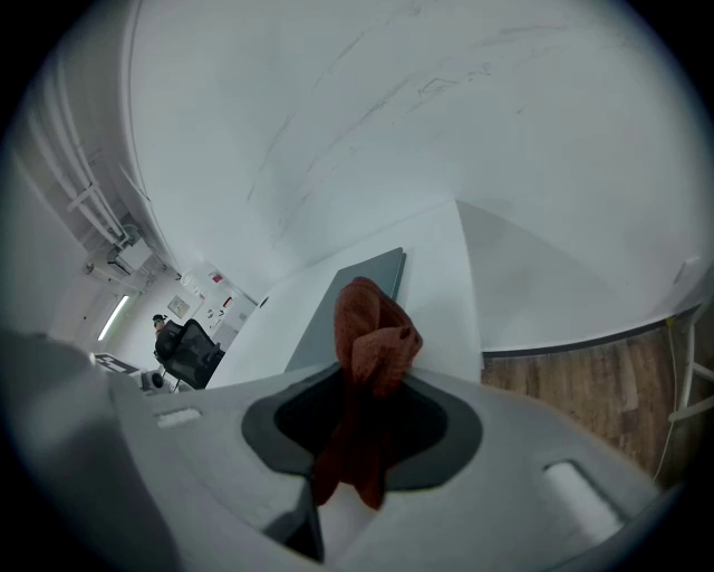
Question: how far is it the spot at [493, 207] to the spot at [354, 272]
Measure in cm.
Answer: about 29.2cm

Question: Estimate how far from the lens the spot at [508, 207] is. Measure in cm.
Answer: about 23.8cm

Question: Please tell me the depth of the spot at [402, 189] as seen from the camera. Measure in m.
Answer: about 0.300m

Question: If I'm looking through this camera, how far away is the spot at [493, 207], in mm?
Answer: about 251mm

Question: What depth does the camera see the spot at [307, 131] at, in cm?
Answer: about 26.4cm

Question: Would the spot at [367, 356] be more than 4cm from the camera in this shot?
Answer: yes

